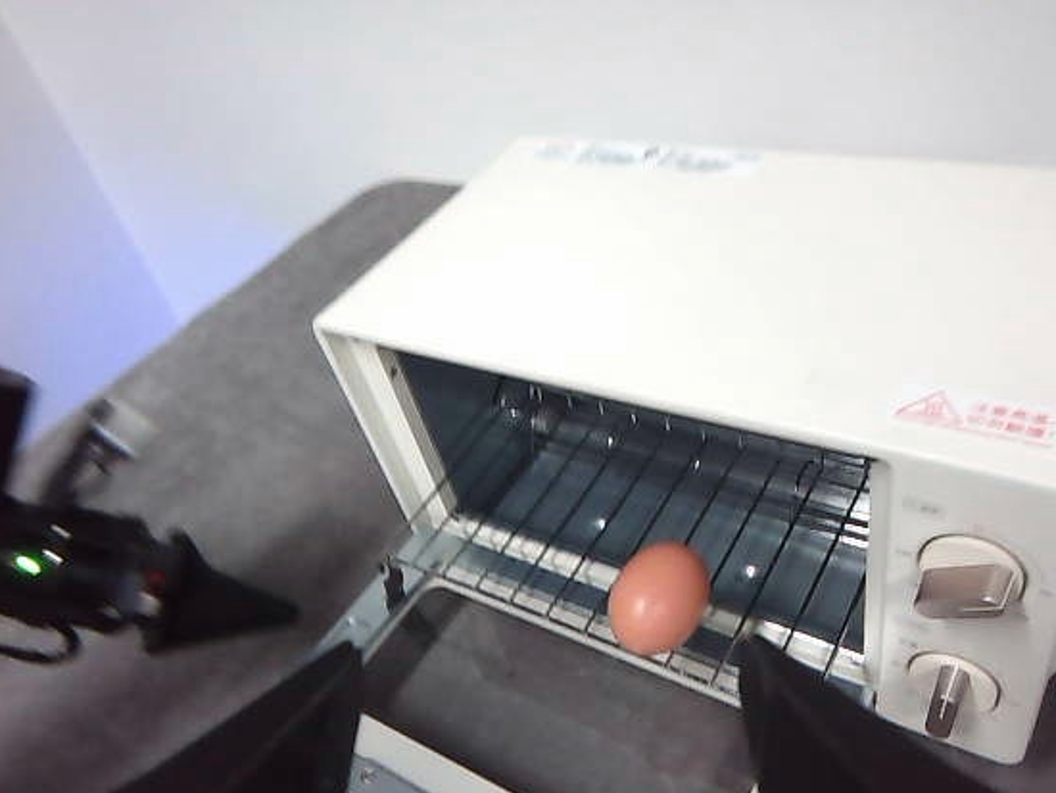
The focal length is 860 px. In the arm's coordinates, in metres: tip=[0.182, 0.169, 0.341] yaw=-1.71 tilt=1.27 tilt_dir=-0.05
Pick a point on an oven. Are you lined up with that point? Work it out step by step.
Oven: pixel (784, 252)
Where the gripper would land if lowered vertically: below the image
Error right in the image ≈ 0.084 m
Error up in the image ≈ 0.300 m
Image right, in the arm's axes = (cos(yaw), sin(yaw)) = (cos(-1.71), sin(-1.71)) = (-0.139, -0.990)
Image up, in the arm's axes = (-sin(yaw), cos(yaw)) = (0.990, -0.139)
Move = error right × image right + error up × image up = 0.084 × (-0.139, -0.990) + 0.300 × (0.990, -0.139) = (0.285, -0.125) m
Target = tip + move = (0.182, 0.169) + (0.285, -0.125) = (0.467, 0.044) m
Length of the move = √(0.285² + (-0.125)²) = 0.311 m
Lined up (within 0.02 m)? 0.311 ≥ 0.02, so no
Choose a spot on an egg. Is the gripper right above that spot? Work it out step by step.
Egg: pixel (661, 598)
Where the gripper would land if lowered vertically: below the image
Error right in the image ≈ -0.004 m
Error up in the image ≈ 0.207 m
Image right, in the arm's axes = (cos(yaw), sin(yaw)) = (cos(-1.71), sin(-1.71)) = (-0.139, -0.990)
Image up, in the arm's axes = (-sin(yaw), cos(yaw)) = (0.990, -0.139)
Move = error right × image right + error up × image up = -0.004 × (-0.139, -0.990) + 0.207 × (0.990, -0.139) = (0.205, -0.025) m
Target = tip + move = (0.182, 0.169) + (0.205, -0.025) = (0.387, 0.144) m
Length of the move = √(0.205² + (-0.025)²) = 0.207 m
Lined up (within 0.02 m)? 0.207 ≥ 0.02, so no
